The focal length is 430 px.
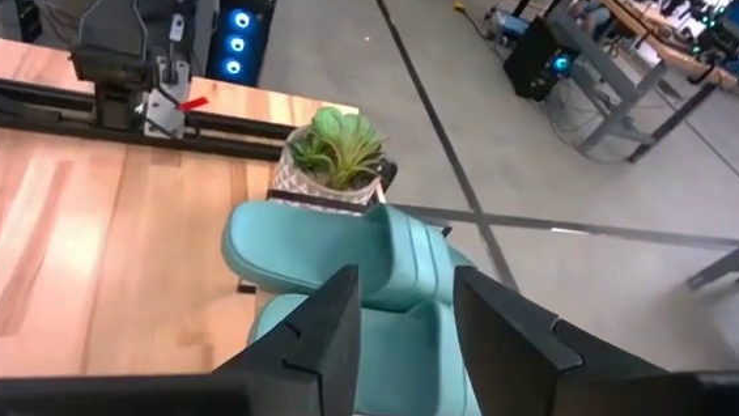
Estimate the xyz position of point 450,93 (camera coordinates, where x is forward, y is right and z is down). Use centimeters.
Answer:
(299.7, 57.3, -80.7)

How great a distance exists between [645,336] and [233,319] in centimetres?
222.4

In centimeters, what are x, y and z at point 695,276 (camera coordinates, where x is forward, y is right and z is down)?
(249.5, 195.5, 41.2)

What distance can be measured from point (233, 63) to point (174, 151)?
4.563 ft

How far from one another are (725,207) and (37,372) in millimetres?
4441

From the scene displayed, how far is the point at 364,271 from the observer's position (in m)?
0.383

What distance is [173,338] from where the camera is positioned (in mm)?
458

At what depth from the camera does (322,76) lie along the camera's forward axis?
2540 millimetres

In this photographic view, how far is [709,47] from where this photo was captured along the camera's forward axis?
8.877 ft

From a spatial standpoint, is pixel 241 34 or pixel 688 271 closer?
pixel 241 34

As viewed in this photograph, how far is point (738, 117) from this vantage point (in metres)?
5.080

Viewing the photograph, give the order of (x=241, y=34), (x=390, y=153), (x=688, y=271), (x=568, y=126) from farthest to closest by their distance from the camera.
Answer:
(x=568, y=126), (x=688, y=271), (x=390, y=153), (x=241, y=34)

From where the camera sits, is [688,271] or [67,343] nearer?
[67,343]

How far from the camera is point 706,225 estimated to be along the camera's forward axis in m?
3.085

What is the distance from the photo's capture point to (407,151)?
2.352 metres

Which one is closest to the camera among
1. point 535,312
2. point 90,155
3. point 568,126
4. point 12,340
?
point 535,312

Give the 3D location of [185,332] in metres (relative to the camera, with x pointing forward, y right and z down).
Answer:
(0.467, -0.202, 0.137)

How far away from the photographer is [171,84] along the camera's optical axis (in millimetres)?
666

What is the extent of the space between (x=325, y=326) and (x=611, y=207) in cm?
311.8

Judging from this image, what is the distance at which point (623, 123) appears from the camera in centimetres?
306.5

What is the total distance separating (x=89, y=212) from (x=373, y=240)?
1.187ft

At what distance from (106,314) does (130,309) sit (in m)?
0.022
